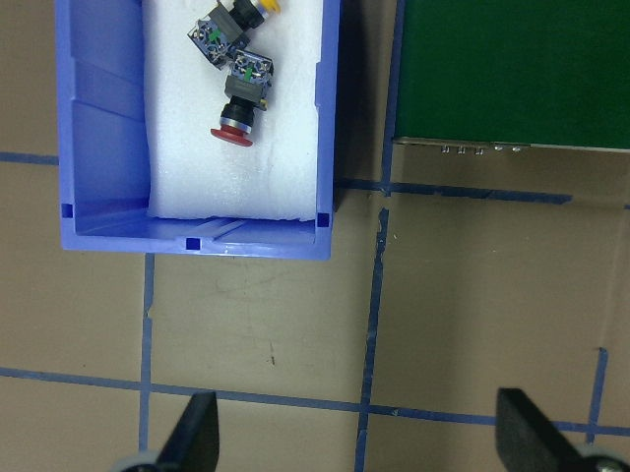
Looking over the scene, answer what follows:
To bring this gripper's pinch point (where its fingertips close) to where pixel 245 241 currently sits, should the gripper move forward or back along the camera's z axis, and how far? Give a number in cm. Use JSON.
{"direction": "forward", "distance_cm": 17.6}

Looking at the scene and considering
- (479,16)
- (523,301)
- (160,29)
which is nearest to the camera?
(479,16)

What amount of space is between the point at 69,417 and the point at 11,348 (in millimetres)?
99

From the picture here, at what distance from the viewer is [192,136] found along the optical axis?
0.427 metres

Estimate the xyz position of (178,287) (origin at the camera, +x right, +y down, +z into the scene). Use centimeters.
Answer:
(-14.6, 5.2, 48.0)

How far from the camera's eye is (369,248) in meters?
0.466

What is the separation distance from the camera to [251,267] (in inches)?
18.64

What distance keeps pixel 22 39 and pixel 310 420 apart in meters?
0.492

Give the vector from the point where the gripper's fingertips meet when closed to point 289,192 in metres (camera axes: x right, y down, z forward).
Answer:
(-0.039, -0.100, 0.269)

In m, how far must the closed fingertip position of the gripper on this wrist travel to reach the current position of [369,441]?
0.372

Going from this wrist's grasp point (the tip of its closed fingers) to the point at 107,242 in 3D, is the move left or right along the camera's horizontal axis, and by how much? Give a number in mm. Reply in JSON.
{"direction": "left", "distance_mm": 166}

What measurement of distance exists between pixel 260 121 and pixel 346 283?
0.183 meters

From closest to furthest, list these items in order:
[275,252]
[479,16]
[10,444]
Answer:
[275,252]
[479,16]
[10,444]

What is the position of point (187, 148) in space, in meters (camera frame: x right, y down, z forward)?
(-0.122, -0.083, 0.428)

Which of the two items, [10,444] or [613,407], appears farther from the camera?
[10,444]

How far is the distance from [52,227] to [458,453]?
49.3cm

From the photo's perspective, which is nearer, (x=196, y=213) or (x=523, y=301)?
(x=196, y=213)

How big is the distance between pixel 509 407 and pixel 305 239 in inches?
9.20

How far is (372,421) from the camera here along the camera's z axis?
1.605 ft

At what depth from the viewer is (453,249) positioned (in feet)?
1.515

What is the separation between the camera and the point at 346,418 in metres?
0.490

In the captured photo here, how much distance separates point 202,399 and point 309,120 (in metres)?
0.325

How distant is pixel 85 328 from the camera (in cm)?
49.1

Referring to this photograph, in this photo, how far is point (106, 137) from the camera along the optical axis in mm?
372

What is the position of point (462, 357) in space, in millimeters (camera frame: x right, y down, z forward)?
(151, 125, 476)

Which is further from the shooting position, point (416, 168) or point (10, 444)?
point (10, 444)

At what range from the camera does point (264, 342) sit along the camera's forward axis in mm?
483
